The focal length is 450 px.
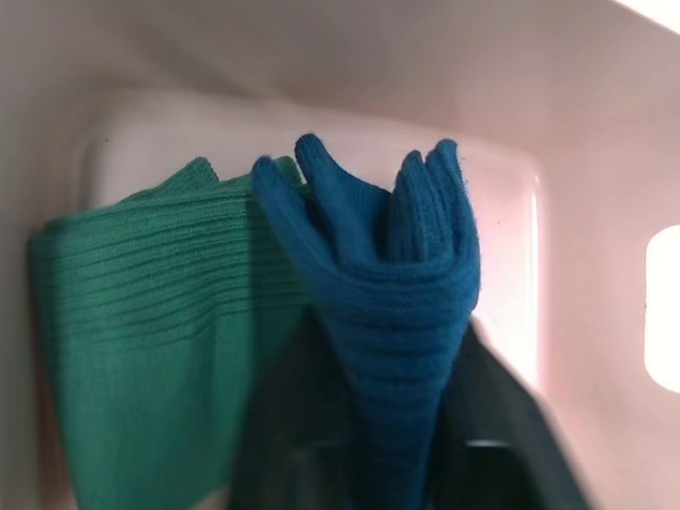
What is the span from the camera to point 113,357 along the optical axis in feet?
0.33

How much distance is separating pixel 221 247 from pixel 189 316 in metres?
0.02

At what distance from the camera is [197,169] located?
121 mm

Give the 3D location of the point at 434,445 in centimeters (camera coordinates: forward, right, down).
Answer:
(6.0, 1.3, 2.6)

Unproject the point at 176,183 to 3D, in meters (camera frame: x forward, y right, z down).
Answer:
(0.119, -0.043, -0.019)

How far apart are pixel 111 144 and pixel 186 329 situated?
0.177 feet

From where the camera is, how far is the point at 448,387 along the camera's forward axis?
2.41 inches

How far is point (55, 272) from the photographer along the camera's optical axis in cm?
9.8

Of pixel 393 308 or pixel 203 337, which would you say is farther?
pixel 203 337

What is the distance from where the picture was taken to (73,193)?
11.5 cm

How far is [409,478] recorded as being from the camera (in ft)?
0.20

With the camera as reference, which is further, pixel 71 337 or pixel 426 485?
pixel 71 337

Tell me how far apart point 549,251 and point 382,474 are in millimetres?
160

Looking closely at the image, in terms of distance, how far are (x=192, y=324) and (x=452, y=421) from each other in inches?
2.74

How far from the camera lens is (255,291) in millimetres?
111

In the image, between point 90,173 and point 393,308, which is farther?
point 90,173

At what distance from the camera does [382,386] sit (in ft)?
0.20

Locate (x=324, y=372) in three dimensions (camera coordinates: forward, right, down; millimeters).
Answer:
(64, -2, 17)

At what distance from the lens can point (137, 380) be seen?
0.331ft

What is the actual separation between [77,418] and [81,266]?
3.4 centimetres

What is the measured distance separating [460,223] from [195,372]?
0.07 meters
